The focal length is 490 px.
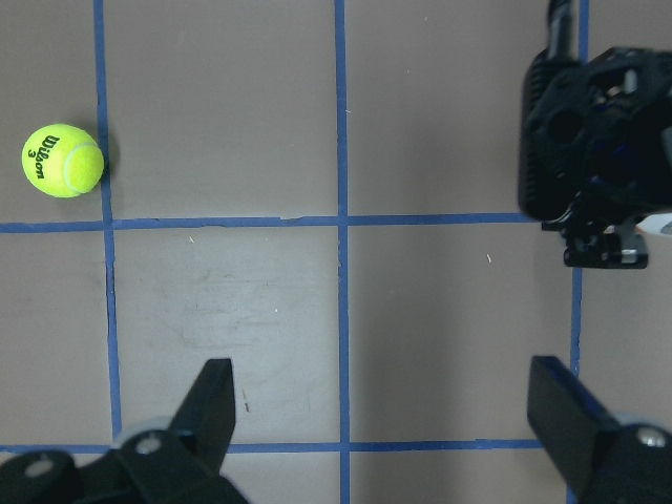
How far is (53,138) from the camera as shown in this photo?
440mm

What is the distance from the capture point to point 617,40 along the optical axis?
19.77 inches

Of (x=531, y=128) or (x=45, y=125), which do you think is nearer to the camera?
(x=531, y=128)

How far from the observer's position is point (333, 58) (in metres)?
0.496

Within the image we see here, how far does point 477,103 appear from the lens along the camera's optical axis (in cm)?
49.9

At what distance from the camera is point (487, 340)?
50.2 cm

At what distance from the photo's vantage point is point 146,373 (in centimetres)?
50.3

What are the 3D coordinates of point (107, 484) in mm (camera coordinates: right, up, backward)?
(-46, -46, -96)

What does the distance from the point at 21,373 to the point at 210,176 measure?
283 millimetres

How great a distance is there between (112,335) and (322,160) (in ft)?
0.926

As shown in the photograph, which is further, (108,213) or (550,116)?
(108,213)

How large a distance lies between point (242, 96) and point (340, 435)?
36.3 cm

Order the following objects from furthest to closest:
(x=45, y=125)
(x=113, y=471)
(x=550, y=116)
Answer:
(x=45, y=125)
(x=550, y=116)
(x=113, y=471)

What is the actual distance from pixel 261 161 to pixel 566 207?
0.313 m

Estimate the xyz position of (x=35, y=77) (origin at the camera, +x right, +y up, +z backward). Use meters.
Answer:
(-0.310, 0.181, -0.495)

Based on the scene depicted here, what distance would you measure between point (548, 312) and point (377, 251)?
0.187 metres

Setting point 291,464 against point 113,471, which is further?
point 291,464

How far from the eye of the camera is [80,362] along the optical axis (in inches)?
19.80

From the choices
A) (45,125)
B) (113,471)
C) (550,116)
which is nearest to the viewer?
(113,471)

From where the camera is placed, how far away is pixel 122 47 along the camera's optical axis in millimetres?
494

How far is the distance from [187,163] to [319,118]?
0.143 meters

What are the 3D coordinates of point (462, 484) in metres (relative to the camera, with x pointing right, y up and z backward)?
(0.128, -0.238, -0.502)

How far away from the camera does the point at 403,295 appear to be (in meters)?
0.502
